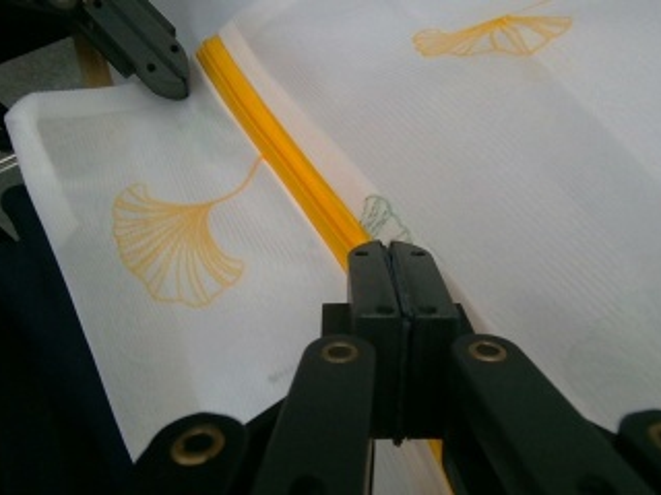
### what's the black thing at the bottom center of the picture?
it's a gripper with its jaws close together.

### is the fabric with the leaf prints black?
no, the fabric with the leaf prints is white.

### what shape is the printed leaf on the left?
it's fan-shaped with a thin curved stem.

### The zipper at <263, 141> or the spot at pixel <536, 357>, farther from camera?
the zipper at <263, 141>

